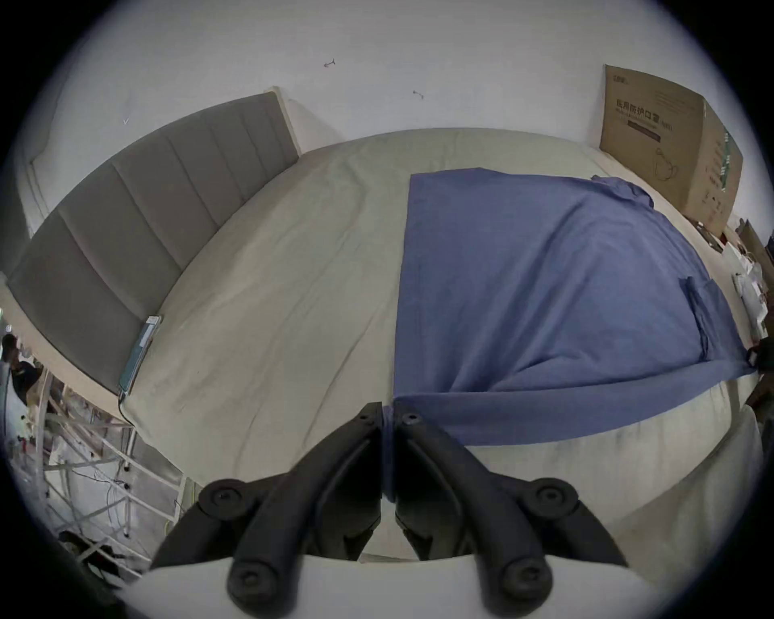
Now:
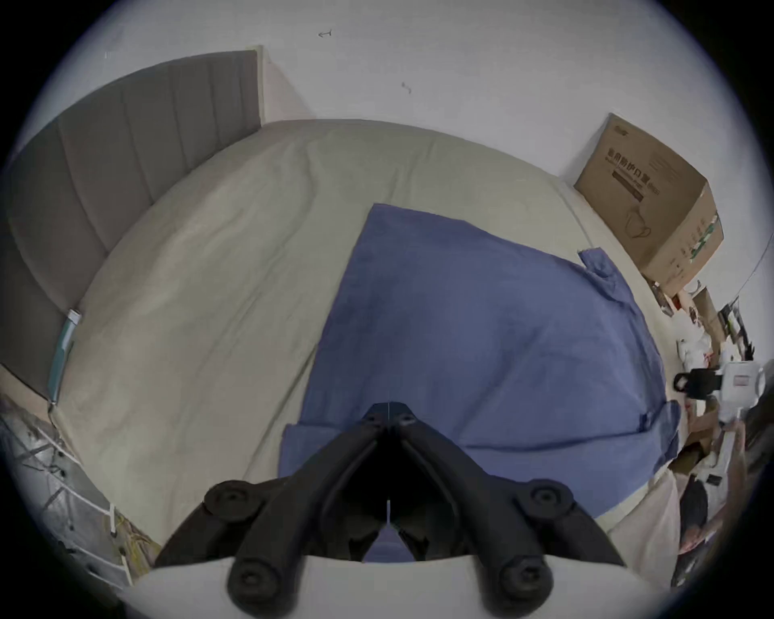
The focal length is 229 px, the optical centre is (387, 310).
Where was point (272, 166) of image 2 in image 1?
[321, 181]
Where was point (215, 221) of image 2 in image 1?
[283, 226]
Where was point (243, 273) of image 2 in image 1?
[318, 253]
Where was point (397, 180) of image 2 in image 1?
[433, 170]
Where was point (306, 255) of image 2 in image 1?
[369, 232]
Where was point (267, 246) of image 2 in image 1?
[335, 232]
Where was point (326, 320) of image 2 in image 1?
[395, 271]
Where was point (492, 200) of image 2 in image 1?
[520, 169]
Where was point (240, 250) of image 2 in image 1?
[312, 240]
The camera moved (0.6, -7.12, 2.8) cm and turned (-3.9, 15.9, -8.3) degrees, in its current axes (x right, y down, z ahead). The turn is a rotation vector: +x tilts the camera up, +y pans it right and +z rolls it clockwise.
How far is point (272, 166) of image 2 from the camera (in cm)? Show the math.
In image 1: (321, 181)
Lens distortion: too large to triangulate
Depth ~ 37.8 cm
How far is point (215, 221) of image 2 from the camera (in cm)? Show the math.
In image 1: (283, 226)
Lens distortion: too large to triangulate
Depth ~ 26.8 cm
